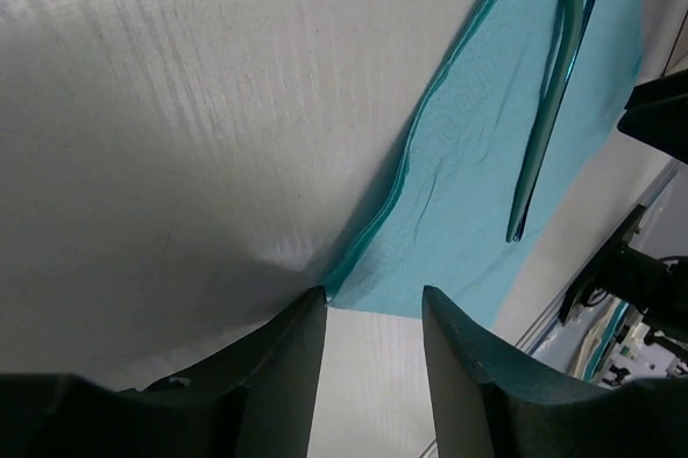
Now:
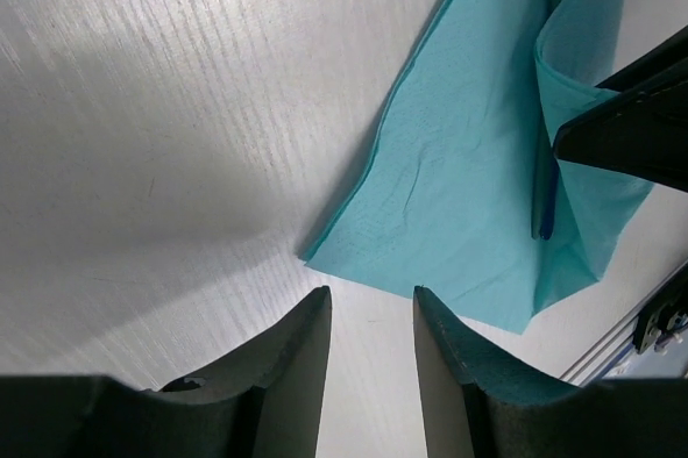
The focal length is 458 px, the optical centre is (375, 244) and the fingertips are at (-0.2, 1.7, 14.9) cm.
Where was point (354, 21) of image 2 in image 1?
[399, 29]
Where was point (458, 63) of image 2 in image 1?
[484, 72]
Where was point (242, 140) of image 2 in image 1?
[273, 171]
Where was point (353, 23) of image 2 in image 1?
[397, 31]
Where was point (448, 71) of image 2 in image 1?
[475, 81]
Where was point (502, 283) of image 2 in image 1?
[477, 286]
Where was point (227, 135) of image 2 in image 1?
[258, 167]
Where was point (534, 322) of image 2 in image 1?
[498, 315]
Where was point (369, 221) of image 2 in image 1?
[388, 246]
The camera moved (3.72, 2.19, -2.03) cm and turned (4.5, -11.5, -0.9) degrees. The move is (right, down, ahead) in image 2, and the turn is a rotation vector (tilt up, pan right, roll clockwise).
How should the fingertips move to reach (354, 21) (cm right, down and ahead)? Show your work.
Same point in image 1: (399, 29)
Lens distortion: small
Corrected for the turn = (399, 29) rotated by (-4.5, 11.5, 0.9) degrees = (494, 67)
Shift in x = 494 - 354 = 140 px
Pixels from centre = 494 - 375 = 119 px
Depth = (focal length · move right - pixels from centre · move ahead) / shift = (458 · 3.72 - 119 · (-2.03)) / 140 = (1703.76 - (-241.57)) / 140 = 1945.33 / 140 = 13.9 cm
Right of the camera = (x - centre x) · depth / focal length = (354 - 375) · 13.9 / 458 = -0.6 cm
Down from the camera = (y - centre y) · depth / focal length = (21 - 244) · 13.9 / 458 = -6.8 cm
From the fingertips = (right, down, depth) - fingertips = (-0.6, -6.8, 13.9) - (-0.2, 1.7, 14.9) = (-0.4, -8.5, -1.0) cm
Would the fingertips close on that exact spot? no
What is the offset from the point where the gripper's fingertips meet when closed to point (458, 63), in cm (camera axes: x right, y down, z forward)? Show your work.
Same point in image 1: (484, 72)
Lens distortion: small
Corrected for the turn = (484, 72) rotated by (-4.5, 11.5, 0.9) degrees = (586, 104)
Shift in x = 586 - 458 = 128 px
Pixels from centre = 586 - 375 = 211 px
Depth = (focal length · move right - pixels from centre · move ahead) / shift = (458 · 3.72 - 211 · (-2.03)) / 128 = (1703.76 - (-428.33)) / 128 = 2132.09 / 128 = 16.7 cm
Right of the camera = (x - centre x) · depth / focal length = (458 - 375) · 16.7 / 458 = 3.0 cm
Down from the camera = (y - centre y) · depth / focal length = (63 - 244) · 16.7 / 458 = -6.6 cm
From the fingertips = (right, down, depth) - fingertips = (3.0, -6.6, 16.7) - (-0.2, 1.7, 14.9) = (3.2, -8.3, 1.8) cm
Would the fingertips close on that exact spot? no
